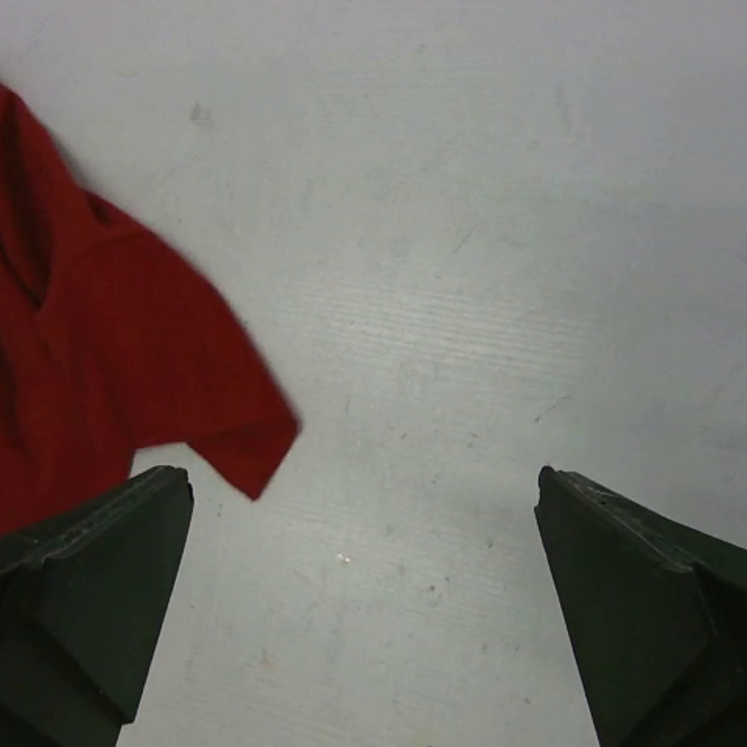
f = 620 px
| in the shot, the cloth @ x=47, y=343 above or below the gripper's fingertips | Above |
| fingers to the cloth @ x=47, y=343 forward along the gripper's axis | 18 centimeters |
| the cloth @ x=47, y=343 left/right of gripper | Left |
